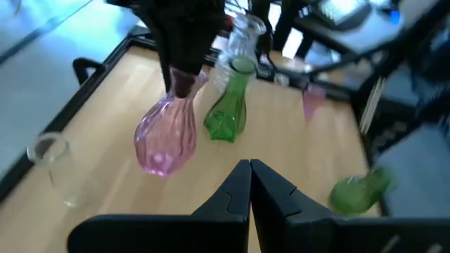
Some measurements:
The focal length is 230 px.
Prompt: Estimate the left/right move needed to align the gripper with the pink translucent bottle-shaped vase. Report lengths in inches.
Response: Left by 2.7 inches.

Prompt: How far does the TCP still need to travel forward to reach the level of the pink translucent bottle-shaped vase? Report lengths in inches.
Response: 4.1 inches.

